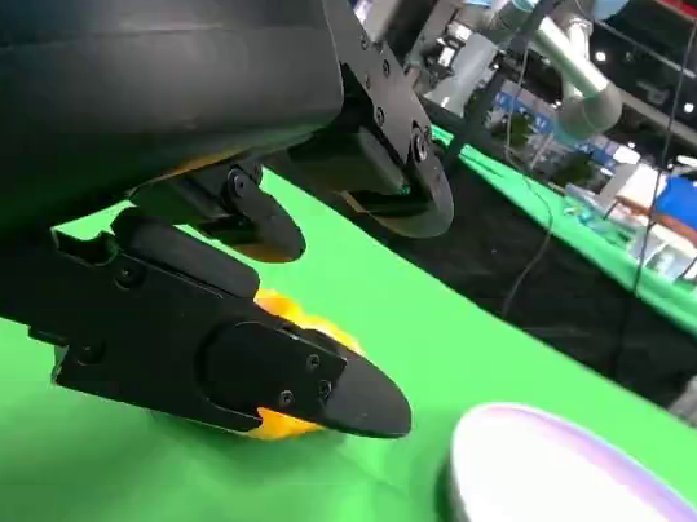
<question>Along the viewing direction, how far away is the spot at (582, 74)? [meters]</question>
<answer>1.434 meters</answer>
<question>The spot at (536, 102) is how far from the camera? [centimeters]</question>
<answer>496.4 centimeters</answer>
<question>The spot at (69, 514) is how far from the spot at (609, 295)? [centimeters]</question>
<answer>94.0 centimeters</answer>
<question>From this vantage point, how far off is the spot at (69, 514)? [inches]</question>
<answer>5.9 inches</answer>
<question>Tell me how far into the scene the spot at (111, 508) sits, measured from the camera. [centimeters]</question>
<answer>15.9 centimeters</answer>
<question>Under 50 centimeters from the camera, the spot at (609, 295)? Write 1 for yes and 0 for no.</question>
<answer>0</answer>
